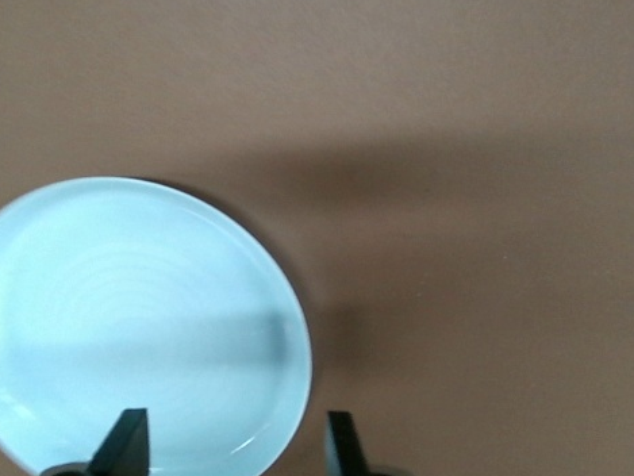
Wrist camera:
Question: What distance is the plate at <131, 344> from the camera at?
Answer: 27.1 centimeters

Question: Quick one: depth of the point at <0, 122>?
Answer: 24.3 centimeters

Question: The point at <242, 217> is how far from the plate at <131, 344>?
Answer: 9.3 centimeters

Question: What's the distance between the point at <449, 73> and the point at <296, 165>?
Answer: 7.8 centimeters

